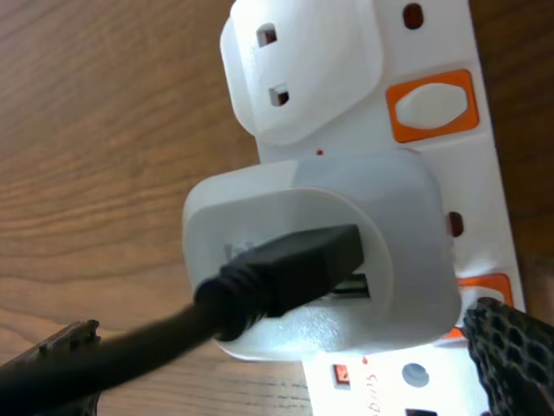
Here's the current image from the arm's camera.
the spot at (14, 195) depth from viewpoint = 24cm
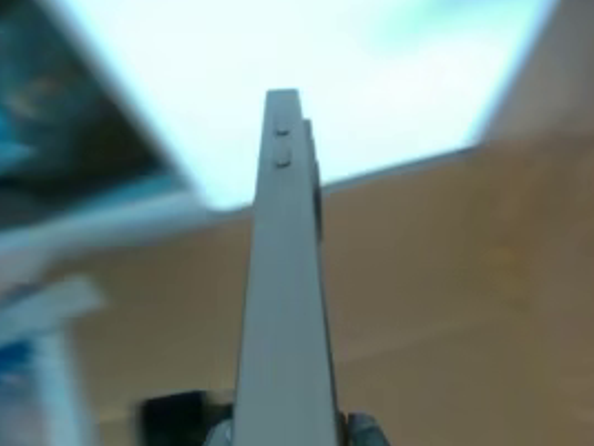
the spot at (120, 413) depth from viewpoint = 87cm
